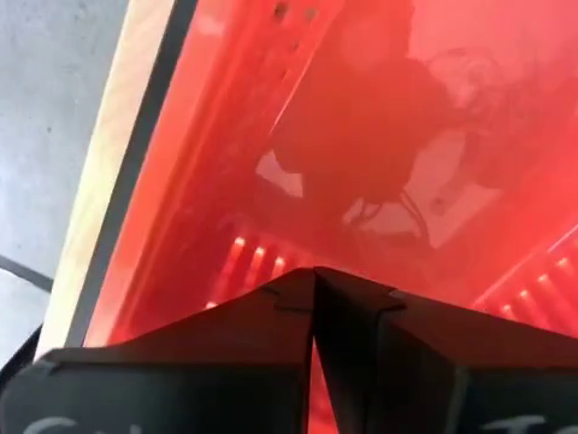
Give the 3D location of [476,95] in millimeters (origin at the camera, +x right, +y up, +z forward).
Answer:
(65, 42, 138)

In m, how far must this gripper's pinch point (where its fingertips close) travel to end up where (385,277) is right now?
0.063

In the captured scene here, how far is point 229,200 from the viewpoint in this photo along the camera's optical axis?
0.155m

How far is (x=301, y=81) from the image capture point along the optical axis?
0.139 m

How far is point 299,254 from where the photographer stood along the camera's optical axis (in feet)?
0.536

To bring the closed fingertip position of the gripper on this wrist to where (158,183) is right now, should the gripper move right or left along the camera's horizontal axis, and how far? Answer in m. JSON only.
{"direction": "left", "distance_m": 0.034}

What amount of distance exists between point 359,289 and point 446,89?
9.1 centimetres

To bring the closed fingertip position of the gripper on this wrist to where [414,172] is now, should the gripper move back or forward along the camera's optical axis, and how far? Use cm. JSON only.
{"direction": "forward", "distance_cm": 3.9}

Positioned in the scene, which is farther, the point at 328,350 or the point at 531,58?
the point at 531,58

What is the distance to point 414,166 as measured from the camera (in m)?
0.147

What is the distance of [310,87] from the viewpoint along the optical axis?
0.458ft

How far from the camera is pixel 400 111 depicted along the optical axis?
0.462 feet

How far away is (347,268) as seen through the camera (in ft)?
0.536

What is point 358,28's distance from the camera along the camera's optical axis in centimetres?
13.1

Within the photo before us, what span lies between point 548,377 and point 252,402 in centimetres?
2.7

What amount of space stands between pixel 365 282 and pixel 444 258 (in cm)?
8.4

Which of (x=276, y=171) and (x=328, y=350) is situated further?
(x=276, y=171)

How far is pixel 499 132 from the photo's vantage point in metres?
0.142

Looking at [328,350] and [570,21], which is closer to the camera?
[328,350]

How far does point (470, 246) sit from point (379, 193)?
44 mm

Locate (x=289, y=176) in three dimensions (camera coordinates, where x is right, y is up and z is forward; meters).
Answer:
(0.000, 0.016, 0.152)

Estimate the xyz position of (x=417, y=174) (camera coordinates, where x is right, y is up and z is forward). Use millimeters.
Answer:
(48, 16, 148)

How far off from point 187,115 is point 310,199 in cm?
8.7

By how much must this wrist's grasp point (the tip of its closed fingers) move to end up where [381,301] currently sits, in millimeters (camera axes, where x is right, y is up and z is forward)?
(10, 4, -38)

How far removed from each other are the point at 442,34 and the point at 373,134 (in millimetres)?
39
